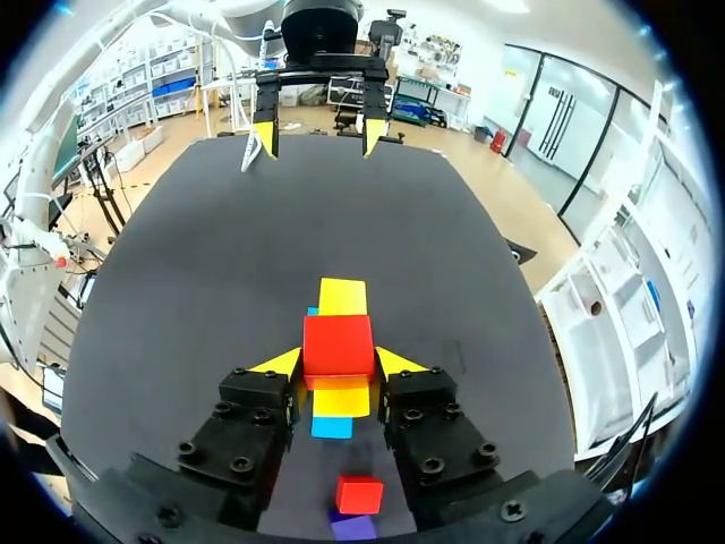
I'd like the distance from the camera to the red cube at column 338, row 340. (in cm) 9.8 centimeters.
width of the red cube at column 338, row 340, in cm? 2.9 centimeters.
